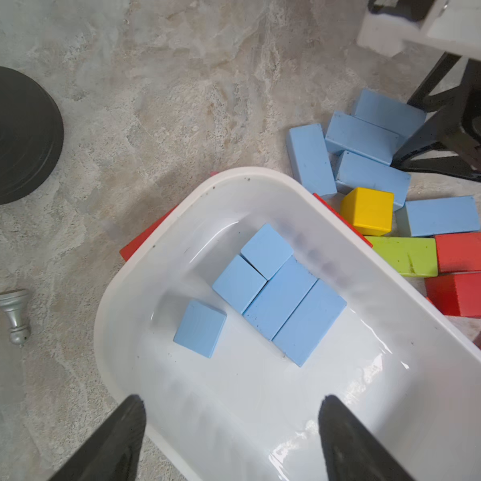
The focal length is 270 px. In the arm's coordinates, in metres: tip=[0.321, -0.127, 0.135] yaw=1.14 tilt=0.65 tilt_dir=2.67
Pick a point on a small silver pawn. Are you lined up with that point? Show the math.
Small silver pawn: pixel (14, 315)
Where the gripper would land if lowered straight down: (228, 350)
Error right in the image ≈ -0.161 m
Error up in the image ≈ 0.027 m
Image right, in the arm's axes = (cos(yaw), sin(yaw)) = (cos(1.14), sin(1.14)) = (0.418, 0.909)
Image up, in the arm's axes = (-sin(yaw), cos(yaw)) = (-0.909, 0.418)
Move = error right · image right + error up · image up = -0.161 · (0.418, 0.909) + 0.027 · (-0.909, 0.418) = (-0.092, -0.135) m
New position = tip + move = (0.321, -0.127) + (-0.092, -0.135) = (0.229, -0.262) m
Distance to move = √((-0.092)² + (-0.135)²) = 0.163 m
Lined up (within 0.02 m)? 0.163 ≥ 0.02, so no
